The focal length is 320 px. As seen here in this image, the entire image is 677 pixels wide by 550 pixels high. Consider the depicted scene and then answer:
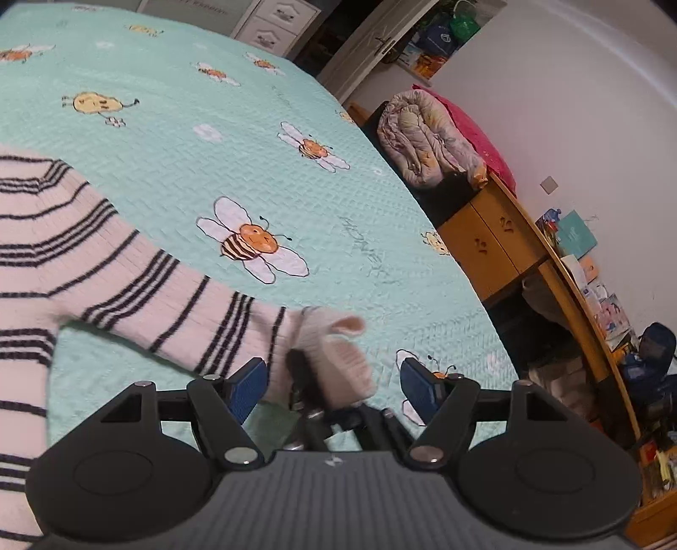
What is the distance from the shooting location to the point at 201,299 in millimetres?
278

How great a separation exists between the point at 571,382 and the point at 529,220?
30.02 inches

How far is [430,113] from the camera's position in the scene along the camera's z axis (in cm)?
132.9

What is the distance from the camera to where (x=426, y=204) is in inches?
55.04

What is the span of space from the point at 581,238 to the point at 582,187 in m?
0.303

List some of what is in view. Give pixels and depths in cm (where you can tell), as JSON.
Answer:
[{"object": "pink sweater", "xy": [64, 254], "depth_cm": 20.8}, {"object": "rolled quilt", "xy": [427, 140], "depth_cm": 132.7}, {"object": "mint bedspread", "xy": [253, 147], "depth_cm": 51.8}, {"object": "cuff", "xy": [338, 339]}, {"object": "wooden desk", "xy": [499, 240], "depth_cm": 122.7}]

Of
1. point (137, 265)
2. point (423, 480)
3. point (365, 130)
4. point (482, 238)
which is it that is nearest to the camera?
point (423, 480)

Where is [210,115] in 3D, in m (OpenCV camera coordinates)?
(-0.229, -0.321, 0.497)

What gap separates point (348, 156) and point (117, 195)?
0.607 metres

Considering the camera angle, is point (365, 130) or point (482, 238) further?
point (365, 130)

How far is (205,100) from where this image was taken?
0.523 metres

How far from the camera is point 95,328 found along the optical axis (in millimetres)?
201

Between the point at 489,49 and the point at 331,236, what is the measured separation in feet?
7.610

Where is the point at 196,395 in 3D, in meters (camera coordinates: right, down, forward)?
(-0.041, 0.033, 0.084)

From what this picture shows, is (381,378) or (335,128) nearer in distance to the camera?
(381,378)

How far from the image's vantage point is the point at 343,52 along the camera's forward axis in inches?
97.89

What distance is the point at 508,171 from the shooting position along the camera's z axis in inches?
53.88

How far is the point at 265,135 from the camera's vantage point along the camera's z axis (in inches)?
22.84
